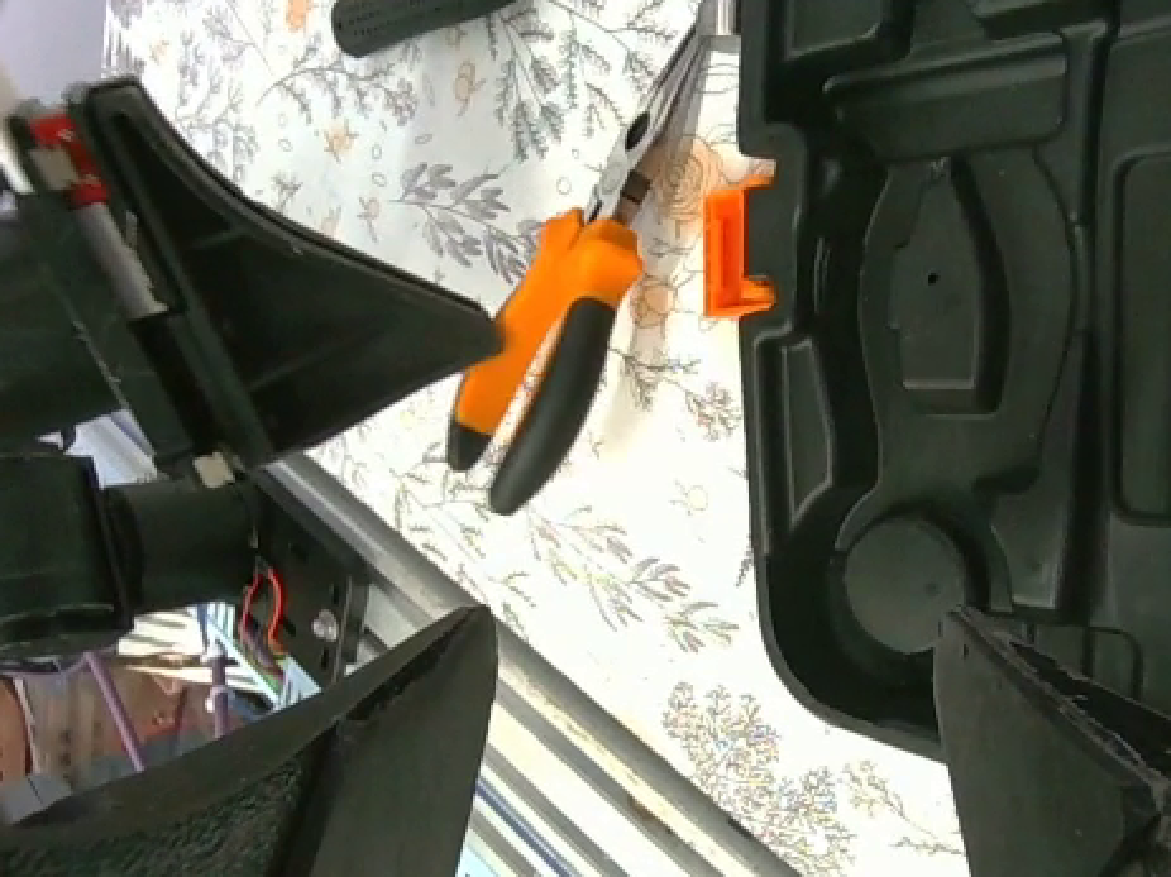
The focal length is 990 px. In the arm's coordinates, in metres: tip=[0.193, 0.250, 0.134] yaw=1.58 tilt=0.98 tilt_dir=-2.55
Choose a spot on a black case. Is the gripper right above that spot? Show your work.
Black case: at (1131, 365)
Going straight down, the gripper lands at: (1010, 544)
Gap right in the picture ≈ 0.023 m
Gap up in the picture ≈ 0.042 m
Picture right, in the arm's axes = (cos(yaw), sin(yaw)) = (cos(1.58), sin(1.58)) = (-0.009, 1.000)
Picture up, in the arm's axes = (-sin(yaw), cos(yaw)) = (-1.000, -0.009)
Move = gap right × picture right + gap up × picture up = 0.023 × (-0.009, 1.000) + 0.042 × (-1.000, -0.009) = (-0.042, 0.023) m
New position = tip + move = (0.193, 0.250) + (-0.042, 0.023) = (0.151, 0.273) m
Distance to move = √((-0.042)² + 0.023²) = 0.048 m
Lined up (within 0.02 m)? 0.048 ≥ 0.02, so no
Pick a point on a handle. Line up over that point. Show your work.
Handle: at (380, 18)
Going straight down, the gripper lands at: (1010, 544)
Gap right in the picture ≈ -0.252 m
Gap up in the picture ≈ 0.178 m
Picture right, in the arm's axes = (cos(yaw), sin(yaw)) = (cos(1.58), sin(1.58)) = (-0.009, 1.000)
Picture up, in the arm's axes = (-sin(yaw), cos(yaw)) = (-1.000, -0.009)
Move = gap right × picture right + gap up × picture up = -0.252 × (-0.009, 1.000) + 0.178 × (-1.000, -0.009) = (-0.176, -0.254) m
New position = tip + move = (0.193, 0.250) + (-0.176, -0.254) = (0.017, -0.004) m
Distance to move = √((-0.176)² + (-0.254)²) = 0.309 m
Lined up before moving (within 0.02 m)? 0.309 ≥ 0.02, so no
